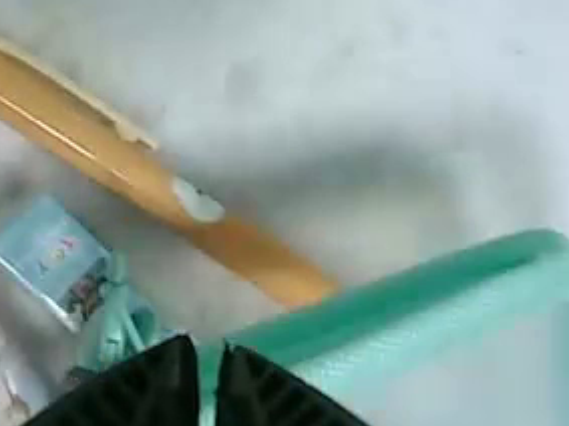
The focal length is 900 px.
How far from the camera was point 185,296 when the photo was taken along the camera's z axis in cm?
20.7

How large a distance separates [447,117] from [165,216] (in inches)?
3.26

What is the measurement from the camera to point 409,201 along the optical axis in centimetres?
23.4

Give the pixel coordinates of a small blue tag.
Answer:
(55, 262)

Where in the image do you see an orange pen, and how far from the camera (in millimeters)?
(85, 147), 183 millimeters

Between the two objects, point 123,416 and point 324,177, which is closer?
point 123,416

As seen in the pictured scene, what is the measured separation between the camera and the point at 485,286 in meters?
0.19

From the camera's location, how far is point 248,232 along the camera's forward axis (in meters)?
0.20

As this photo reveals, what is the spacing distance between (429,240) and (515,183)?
1.23 inches

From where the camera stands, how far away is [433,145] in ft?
0.77

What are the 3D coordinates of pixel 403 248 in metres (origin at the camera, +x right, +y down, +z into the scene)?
(0.031, 0.009, 0.235)

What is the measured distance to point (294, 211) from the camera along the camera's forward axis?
218mm

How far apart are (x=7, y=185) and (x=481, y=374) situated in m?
0.13

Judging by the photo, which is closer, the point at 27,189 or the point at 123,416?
the point at 123,416

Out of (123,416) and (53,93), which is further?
(53,93)

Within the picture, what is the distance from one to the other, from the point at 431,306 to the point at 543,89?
0.09 meters

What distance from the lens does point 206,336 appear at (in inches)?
8.25

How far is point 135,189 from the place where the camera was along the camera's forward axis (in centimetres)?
19.0

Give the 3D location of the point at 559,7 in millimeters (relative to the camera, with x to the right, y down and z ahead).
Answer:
(74, -56, 249)
